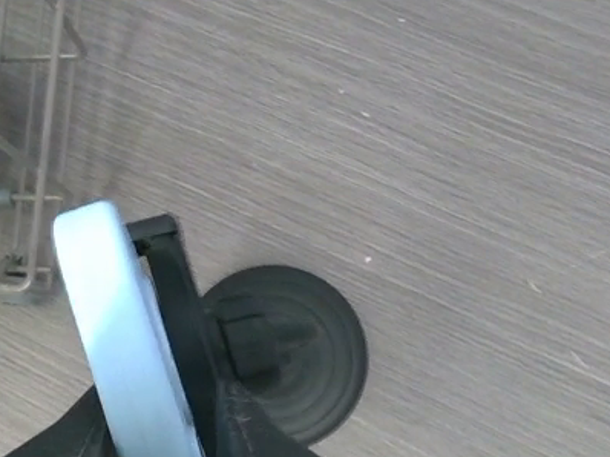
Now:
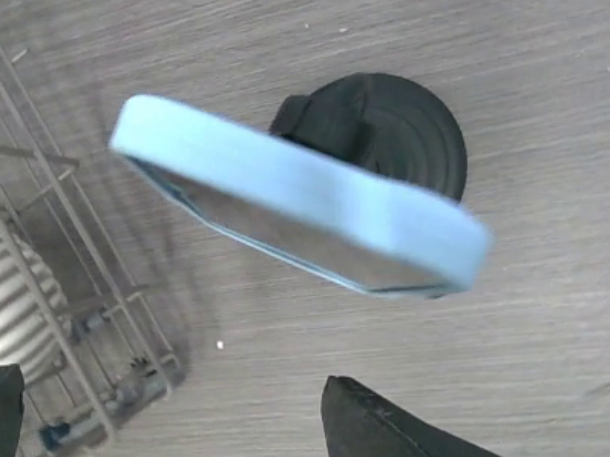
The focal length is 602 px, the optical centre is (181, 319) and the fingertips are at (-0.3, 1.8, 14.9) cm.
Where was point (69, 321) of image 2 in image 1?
out of view
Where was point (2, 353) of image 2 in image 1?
out of view
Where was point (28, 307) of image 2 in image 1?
out of view
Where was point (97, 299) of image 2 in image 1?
[16, 184]
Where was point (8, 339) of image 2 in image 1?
out of view
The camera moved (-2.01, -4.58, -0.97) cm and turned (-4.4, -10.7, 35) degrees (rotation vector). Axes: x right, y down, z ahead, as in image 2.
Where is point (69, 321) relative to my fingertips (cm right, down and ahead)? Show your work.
In image 1: out of view, so can't triangulate
Depth ≈ 35.6 cm
Right of the camera = (x − centre x) × depth / focal length = (69 − 181) × 35.6 / 602 = -6.6 cm
Down from the camera = (y − centre y) × depth / focal length = (321 − 319) × 35.6 / 602 = 0.1 cm
From the fingertips = (right, down, depth) − fingertips = (-6.6, 0.1, 35.6) − (-0.3, 1.8, 14.9) = (-6.3, -1.7, 20.7) cm
If I closed now, would that point be between the fingertips? no
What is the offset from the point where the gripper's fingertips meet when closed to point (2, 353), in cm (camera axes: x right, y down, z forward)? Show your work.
In image 1: out of view, so can't triangulate
Depth ≈ 31.1 cm
Right of the camera = (x − centre x) × depth / focal length = (2 − 181) × 31.1 / 602 = -9.2 cm
Down from the camera = (y − centre y) × depth / focal length = (353 − 319) × 31.1 / 602 = 1.8 cm
From the fingertips = (right, down, depth) − fingertips = (-9.2, 1.8, 31.1) − (-0.3, 1.8, 14.9) = (-8.9, 0.0, 16.2) cm
If I closed now, would that point be between the fingertips? no
